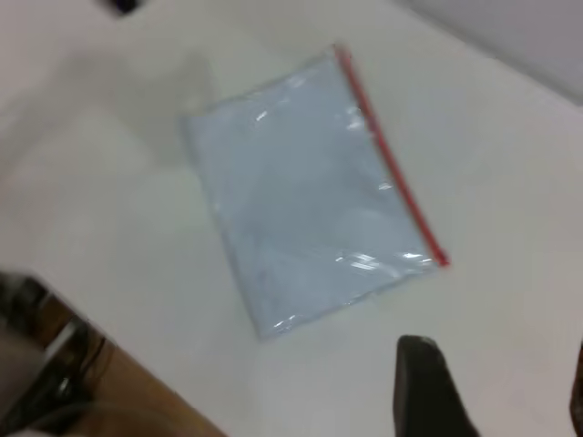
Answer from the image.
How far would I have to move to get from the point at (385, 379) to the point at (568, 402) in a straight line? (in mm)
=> 190 mm
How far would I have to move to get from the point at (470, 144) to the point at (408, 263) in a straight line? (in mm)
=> 175 mm
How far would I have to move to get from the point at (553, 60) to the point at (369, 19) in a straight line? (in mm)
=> 241 mm
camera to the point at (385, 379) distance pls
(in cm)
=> 60 cm
